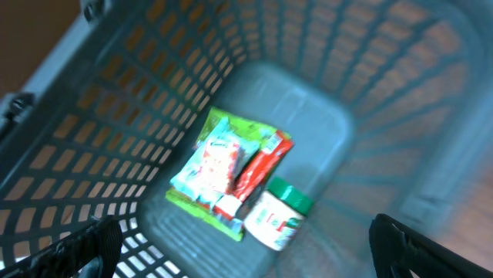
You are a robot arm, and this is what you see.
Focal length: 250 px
Measure how much further back the surface at (328, 162) is relative to the surface at (47, 87). Measure in centimetres. Answer: 21.6 cm
Measure how much further back the surface at (228, 262) is relative to the surface at (76, 65). Measure in centimetres. Answer: 19.3 cm
Measure how much further back the surface at (477, 255) is relative to the surface at (59, 67). Measure in centimetres. Answer: 20.6 cm
